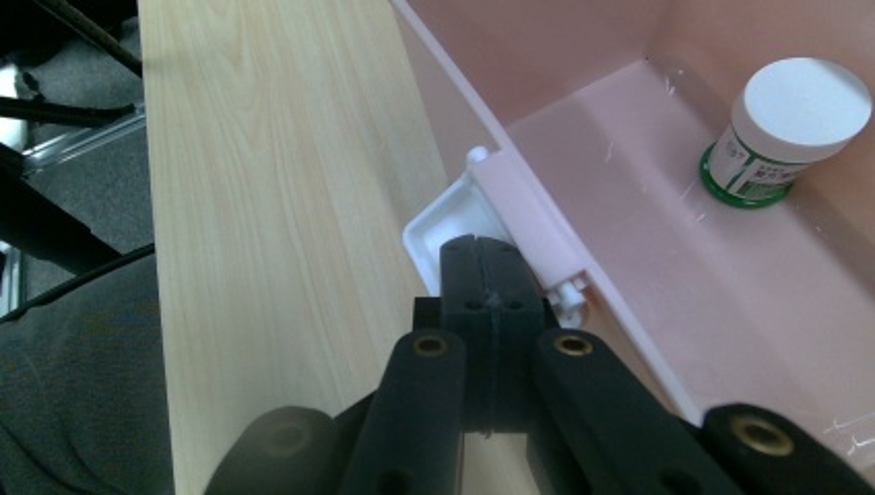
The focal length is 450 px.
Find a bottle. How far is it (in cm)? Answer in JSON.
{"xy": [803, 102], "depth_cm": 16.6}
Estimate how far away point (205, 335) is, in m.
0.235
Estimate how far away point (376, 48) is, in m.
0.293
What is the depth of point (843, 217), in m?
0.199
